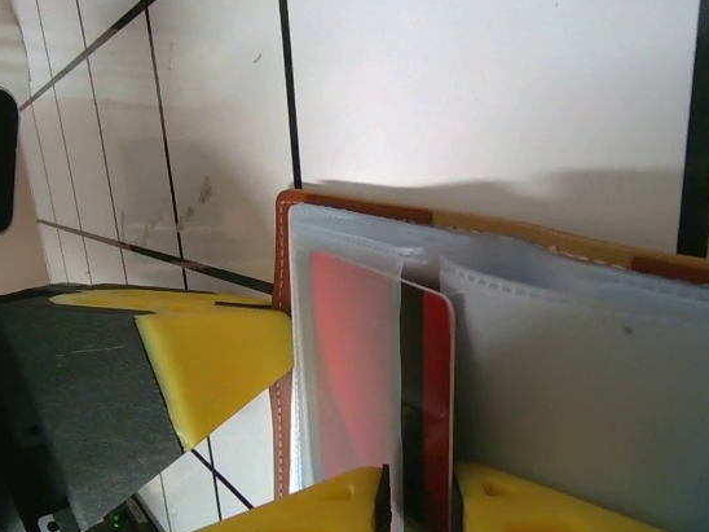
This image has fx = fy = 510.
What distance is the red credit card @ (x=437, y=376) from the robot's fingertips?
24 millimeters
